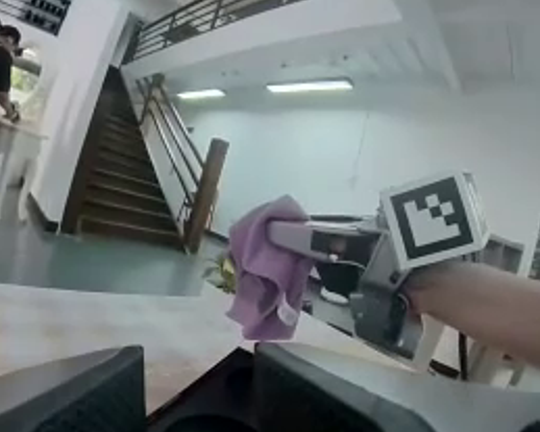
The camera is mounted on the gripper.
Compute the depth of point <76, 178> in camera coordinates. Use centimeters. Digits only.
215
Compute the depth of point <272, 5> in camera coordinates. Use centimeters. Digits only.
328
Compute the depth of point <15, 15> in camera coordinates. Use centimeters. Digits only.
346
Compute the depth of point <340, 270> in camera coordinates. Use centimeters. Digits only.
29
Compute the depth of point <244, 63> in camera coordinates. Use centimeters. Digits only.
367
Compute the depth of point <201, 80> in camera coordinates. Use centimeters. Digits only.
461
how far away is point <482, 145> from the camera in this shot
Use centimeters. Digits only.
284
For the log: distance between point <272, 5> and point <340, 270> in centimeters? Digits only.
391
